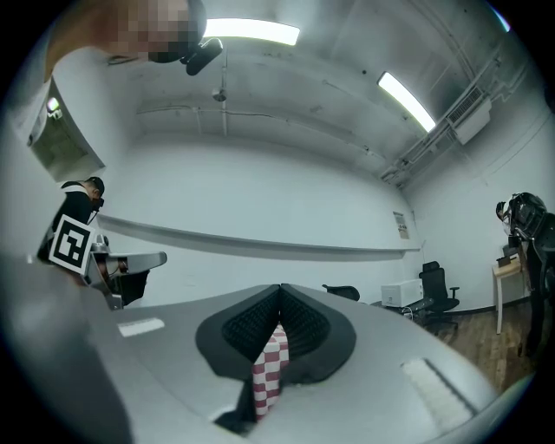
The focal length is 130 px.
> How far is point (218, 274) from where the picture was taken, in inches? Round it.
It's 46 in away.
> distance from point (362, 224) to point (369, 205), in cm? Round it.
approx 49 cm
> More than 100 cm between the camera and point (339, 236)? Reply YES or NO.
YES
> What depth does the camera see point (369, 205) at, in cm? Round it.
Its depth is about 192 cm.
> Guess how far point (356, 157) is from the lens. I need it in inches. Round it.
83 in or so.
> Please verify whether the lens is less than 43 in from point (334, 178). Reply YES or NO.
NO
